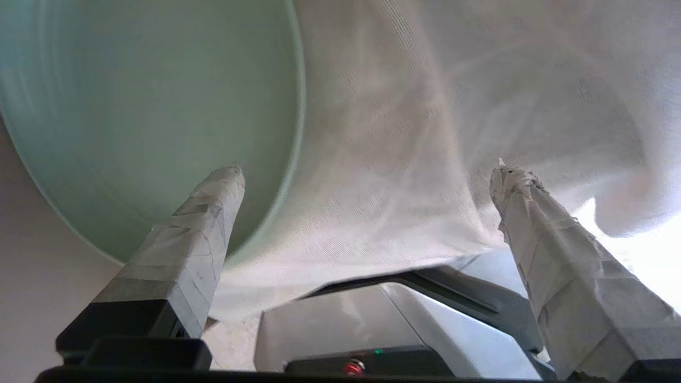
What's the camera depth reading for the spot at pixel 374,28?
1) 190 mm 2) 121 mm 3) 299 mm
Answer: 2
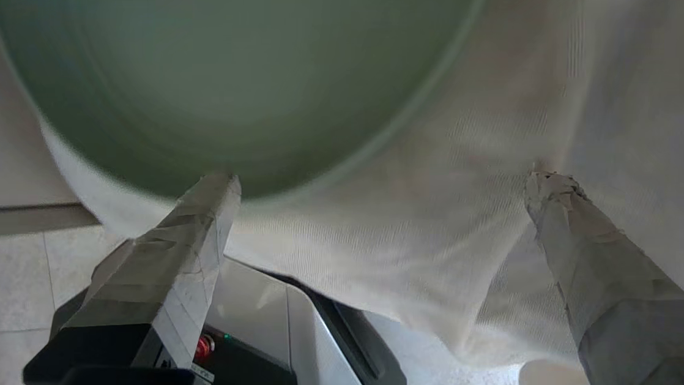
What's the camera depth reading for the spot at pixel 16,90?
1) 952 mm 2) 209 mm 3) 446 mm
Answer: 2
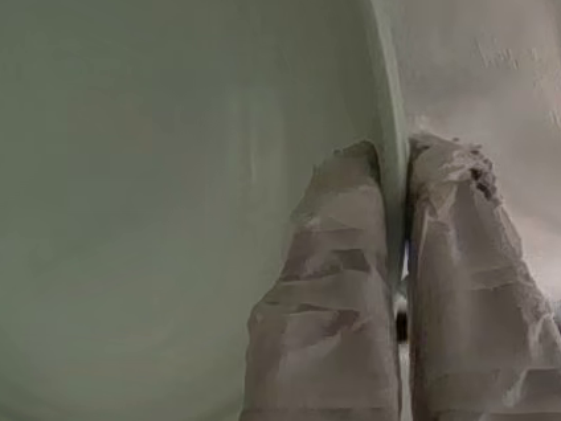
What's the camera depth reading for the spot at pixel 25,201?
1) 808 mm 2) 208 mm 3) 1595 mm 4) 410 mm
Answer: 2
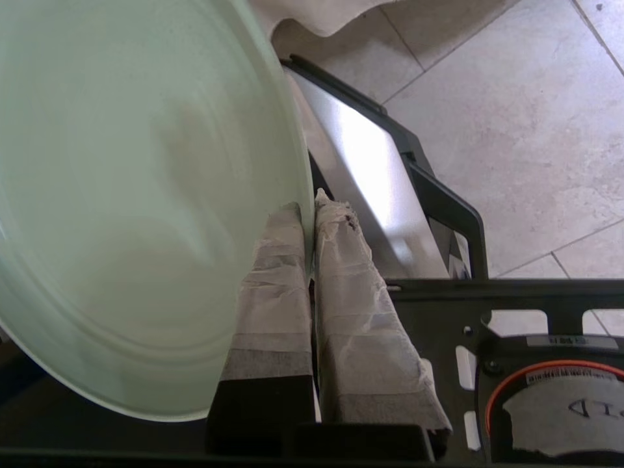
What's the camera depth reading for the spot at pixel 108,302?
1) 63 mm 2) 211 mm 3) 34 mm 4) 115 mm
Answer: 2
